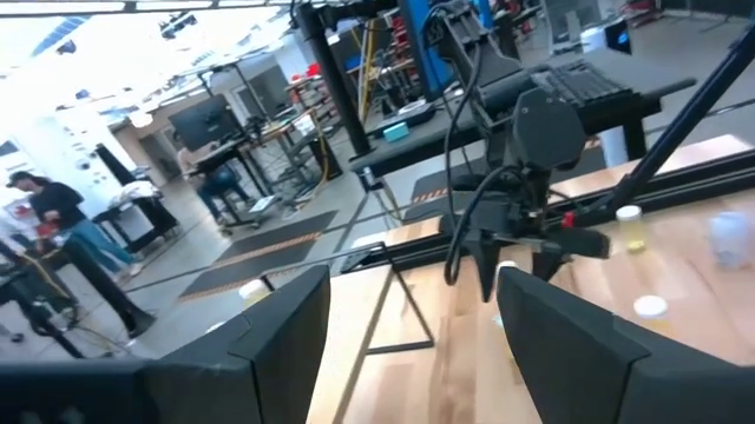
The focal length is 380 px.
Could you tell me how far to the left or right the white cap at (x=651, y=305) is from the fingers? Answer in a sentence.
The lateral move that lines the hand up with the white cap at (x=651, y=305) is 0.252 m to the right.

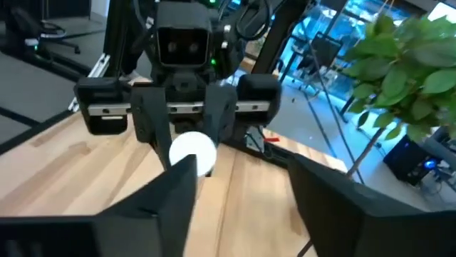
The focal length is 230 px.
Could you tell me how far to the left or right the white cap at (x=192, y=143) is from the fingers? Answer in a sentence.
The lateral move that lines the hand up with the white cap at (x=192, y=143) is 0.030 m to the left.

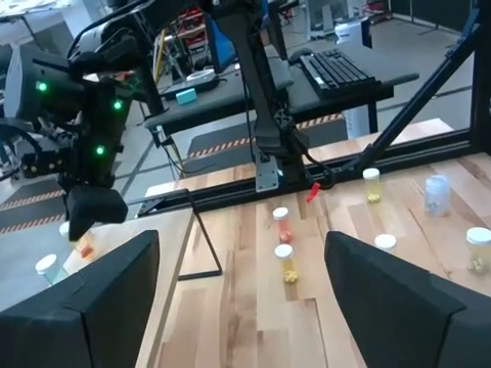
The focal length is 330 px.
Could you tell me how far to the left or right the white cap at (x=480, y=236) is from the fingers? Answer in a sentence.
The lateral move that lines the hand up with the white cap at (x=480, y=236) is 0.316 m to the right.

